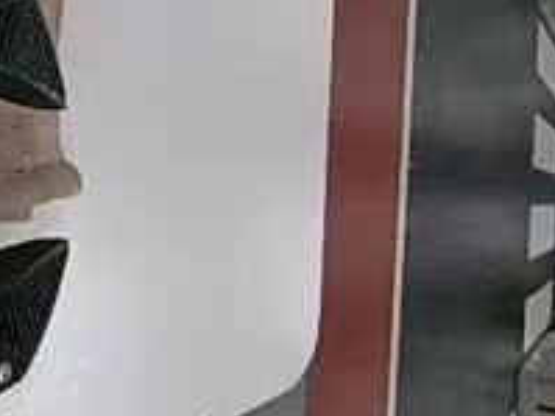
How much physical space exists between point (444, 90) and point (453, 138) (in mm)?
315

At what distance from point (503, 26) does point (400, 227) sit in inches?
100.37

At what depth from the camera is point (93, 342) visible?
264 mm

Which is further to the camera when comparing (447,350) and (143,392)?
(447,350)

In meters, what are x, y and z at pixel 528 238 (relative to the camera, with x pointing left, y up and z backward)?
(-2.485, -0.297, -6.015)

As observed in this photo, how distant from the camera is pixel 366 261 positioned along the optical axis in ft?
8.538

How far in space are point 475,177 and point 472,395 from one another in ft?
5.076

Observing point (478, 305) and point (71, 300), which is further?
point (478, 305)

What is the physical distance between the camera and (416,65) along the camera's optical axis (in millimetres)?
3026

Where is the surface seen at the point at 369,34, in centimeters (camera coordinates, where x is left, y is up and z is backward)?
(-38.4, 72.3, -248.5)

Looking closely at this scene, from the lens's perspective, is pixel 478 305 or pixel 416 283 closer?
pixel 416 283

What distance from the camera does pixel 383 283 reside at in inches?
109.91

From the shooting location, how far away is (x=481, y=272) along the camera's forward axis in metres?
4.411

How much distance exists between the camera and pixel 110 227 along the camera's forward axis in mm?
267

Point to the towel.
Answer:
(46, 180)

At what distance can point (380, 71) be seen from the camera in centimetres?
261.3

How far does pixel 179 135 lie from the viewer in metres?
0.300

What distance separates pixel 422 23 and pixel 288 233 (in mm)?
2913
